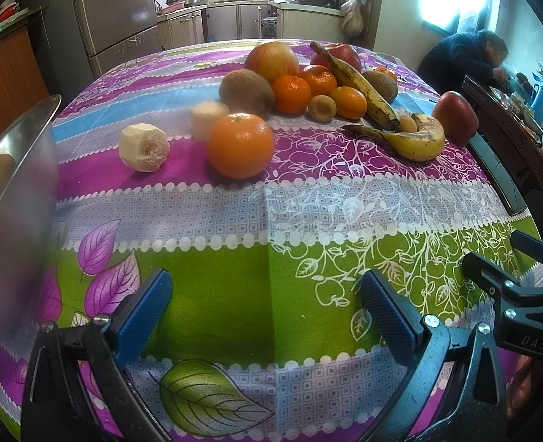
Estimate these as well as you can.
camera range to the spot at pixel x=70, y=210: 5.5 inches
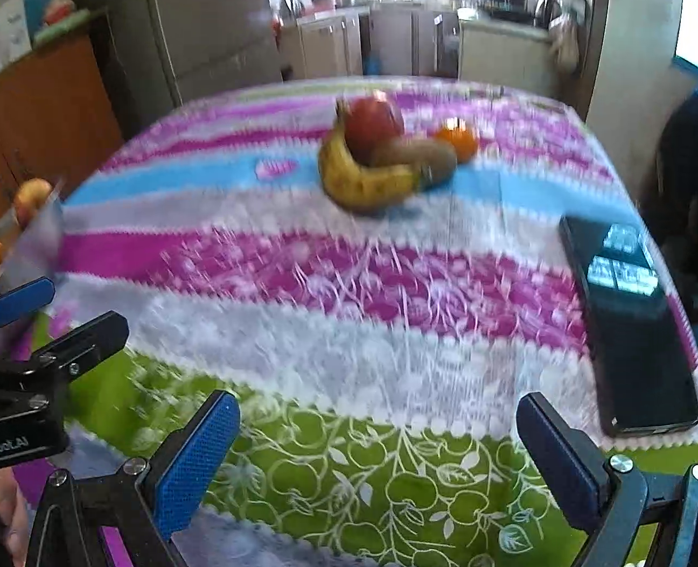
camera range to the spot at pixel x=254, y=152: 14.1 inches
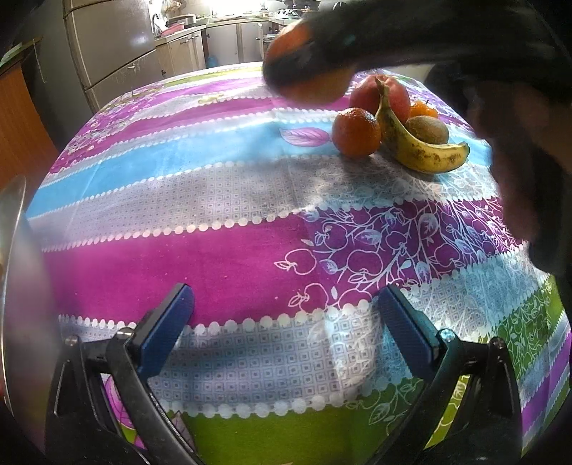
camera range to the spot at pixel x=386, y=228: 5.8 inches
